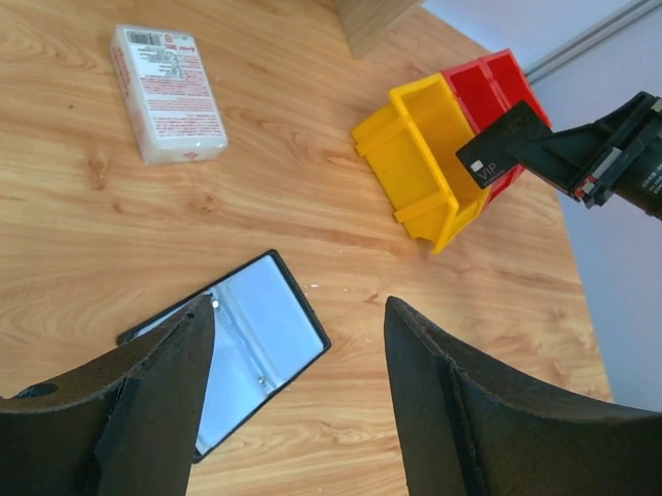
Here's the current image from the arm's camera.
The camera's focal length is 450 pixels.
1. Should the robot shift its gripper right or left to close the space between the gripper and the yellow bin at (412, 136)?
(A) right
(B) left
A
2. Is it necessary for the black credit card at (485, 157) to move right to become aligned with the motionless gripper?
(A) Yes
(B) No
B
